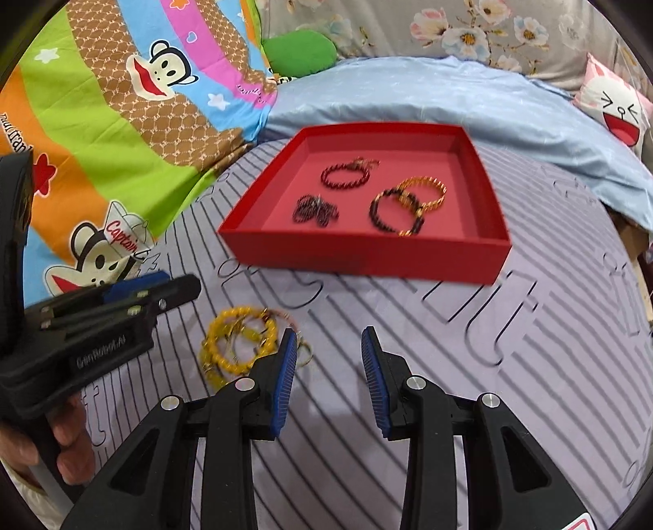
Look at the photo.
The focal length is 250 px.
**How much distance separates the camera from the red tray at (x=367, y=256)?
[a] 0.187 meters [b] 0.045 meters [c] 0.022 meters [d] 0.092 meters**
a

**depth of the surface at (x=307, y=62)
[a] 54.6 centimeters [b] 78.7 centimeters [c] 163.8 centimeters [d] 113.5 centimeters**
b

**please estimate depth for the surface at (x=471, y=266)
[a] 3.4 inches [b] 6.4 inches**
b

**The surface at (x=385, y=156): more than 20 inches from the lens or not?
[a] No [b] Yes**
a

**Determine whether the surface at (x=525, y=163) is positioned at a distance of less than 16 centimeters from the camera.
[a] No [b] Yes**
a

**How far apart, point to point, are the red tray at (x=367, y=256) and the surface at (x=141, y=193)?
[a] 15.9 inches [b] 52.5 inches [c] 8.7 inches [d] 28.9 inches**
a

